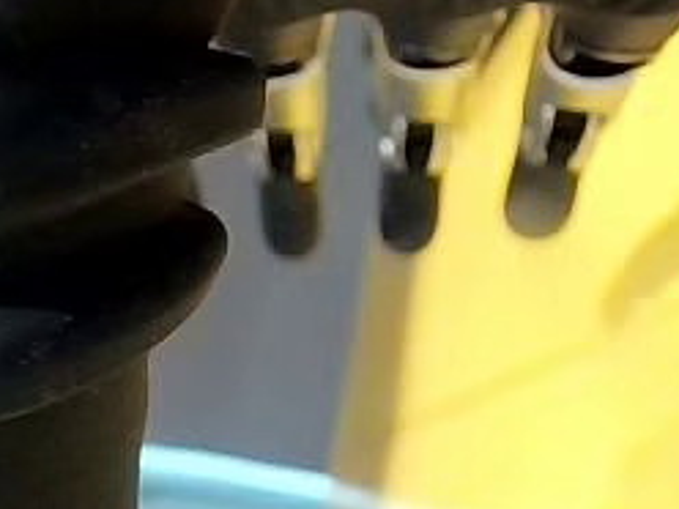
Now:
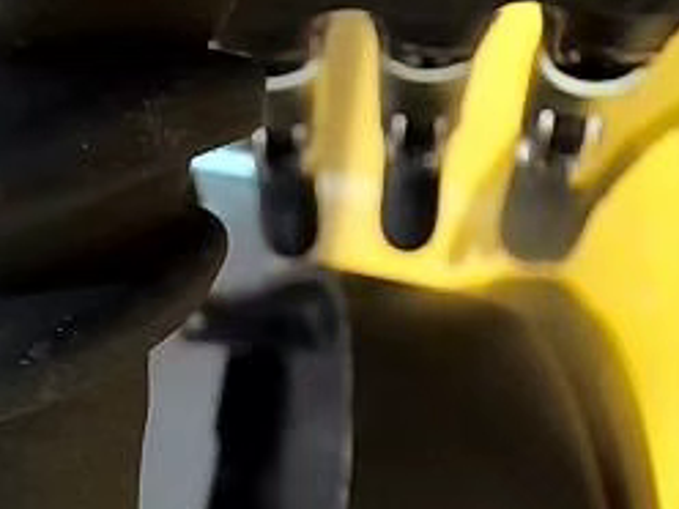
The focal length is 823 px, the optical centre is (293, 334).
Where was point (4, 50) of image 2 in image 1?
on the gripper
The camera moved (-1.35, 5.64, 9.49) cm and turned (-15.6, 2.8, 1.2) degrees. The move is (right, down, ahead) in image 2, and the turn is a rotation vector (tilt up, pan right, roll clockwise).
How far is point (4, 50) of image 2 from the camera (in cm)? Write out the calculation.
Same point in image 1: it moves with the camera, so can't triangulate
Depth by eye ≈ 5.3 cm
